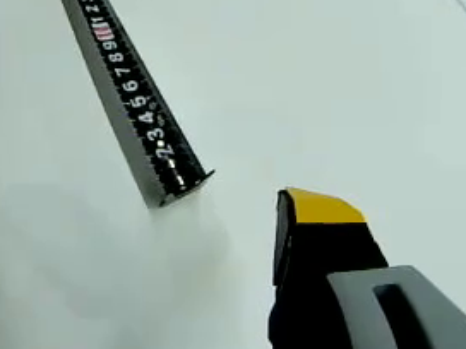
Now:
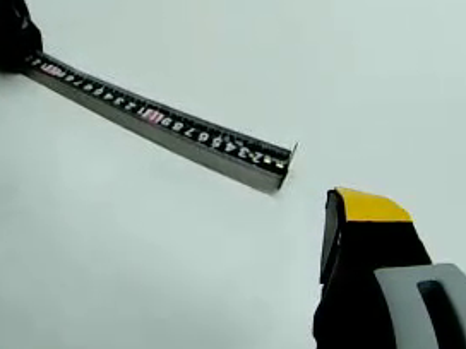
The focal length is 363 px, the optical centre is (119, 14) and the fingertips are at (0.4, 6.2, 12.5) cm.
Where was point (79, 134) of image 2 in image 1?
[31, 9]
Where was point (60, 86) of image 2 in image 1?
out of view
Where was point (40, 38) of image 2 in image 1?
out of view
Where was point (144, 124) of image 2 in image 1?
[90, 34]
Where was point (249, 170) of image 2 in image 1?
[143, 161]
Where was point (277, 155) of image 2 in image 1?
[186, 166]
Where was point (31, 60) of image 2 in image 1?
out of view
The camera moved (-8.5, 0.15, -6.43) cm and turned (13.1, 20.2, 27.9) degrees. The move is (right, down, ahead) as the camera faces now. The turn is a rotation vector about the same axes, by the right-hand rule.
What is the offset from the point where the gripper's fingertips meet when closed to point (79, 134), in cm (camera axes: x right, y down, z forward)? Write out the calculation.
In image 1: (31, 9)
Lens distortion: small
Without the rotation = (31, 9) rotated by (-13.1, -20.2, -27.9) degrees = (-93, 184)
Parallax in x = -93 - 79 = -172 px
Pixels from centre = -93 - 119 = -212 px
Depth = (focal length · move right - pixels from centre · move ahead) / parallax = (363 · (-8.5) - (-212) · (-6.43)) / (-172) = (-3085.5 - 1363.16) / (-172) = -4448.66 / (-172) = 25.9 cm
Right of the camera ≈ -3.0 cm
Down from the camera ≈ 8.9 cm
Offset = (right, down, depth) - fingertips = (-3.0, 8.9, 25.9) - (0.4, 6.2, 12.5) = (-3.4, 2.7, 13.4) cm
Is that point where the fingertips would close? no
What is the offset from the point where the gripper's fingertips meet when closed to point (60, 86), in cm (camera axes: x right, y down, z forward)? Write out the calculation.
In image 1: out of view, so can't triangulate
Depth ≈ 28.9 cm
Right of the camera = (x - centre x) · depth / focal length = (60 - 119) · 28.9 / 363 = -4.7 cm
Down from the camera = (y - centre y) · depth / focal length = (86 - 14) · 28.9 / 363 = 5.7 cm
Offset = (right, down, depth) - fingertips = (-4.7, 5.7, 28.9) - (0.4, 6.2, 12.5) = (-5.1, -0.5, 16.4) cm
Is that point where the fingertips would close? no
